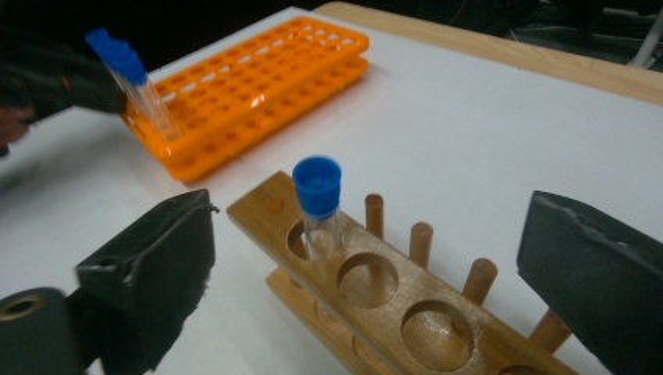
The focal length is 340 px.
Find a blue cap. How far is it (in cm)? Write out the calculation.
Position in the image: (316, 172)
Endpoints: (316, 157), (316, 217)
Span in the image = 217 − 157 = 60 px
Real span ≈ 2.1 cm
Distance from the camera = focal length × real span ÷ span in the image = 340 × 2.1 ÷ 60 = 11.9 cm
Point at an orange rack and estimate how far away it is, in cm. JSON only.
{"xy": [238, 96], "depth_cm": 31.2}
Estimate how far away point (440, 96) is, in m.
0.347
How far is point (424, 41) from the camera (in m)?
0.474
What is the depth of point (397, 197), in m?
0.264
